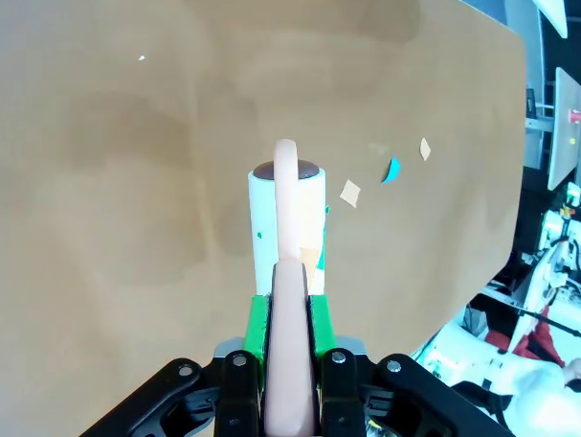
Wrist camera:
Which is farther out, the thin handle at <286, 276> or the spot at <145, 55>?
the spot at <145, 55>

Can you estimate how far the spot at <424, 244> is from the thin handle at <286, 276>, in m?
Around 0.393 meters.

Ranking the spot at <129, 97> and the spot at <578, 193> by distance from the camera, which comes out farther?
I'd go with the spot at <578, 193>.

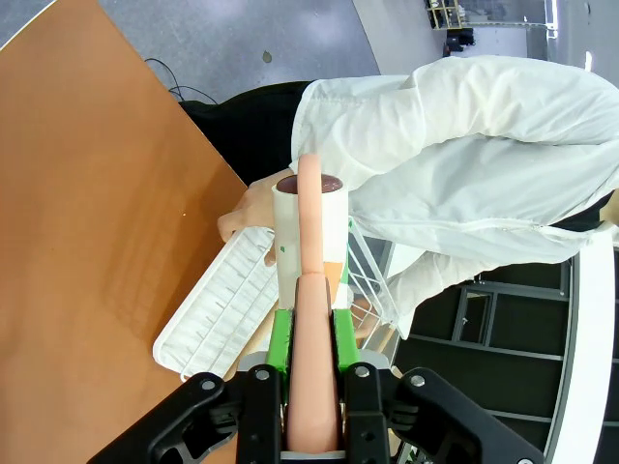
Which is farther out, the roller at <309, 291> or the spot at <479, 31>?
the spot at <479, 31>

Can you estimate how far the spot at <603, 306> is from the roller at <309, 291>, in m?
Around 5.224 meters.

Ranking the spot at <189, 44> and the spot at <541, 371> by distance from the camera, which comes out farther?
I'd go with the spot at <541, 371>.

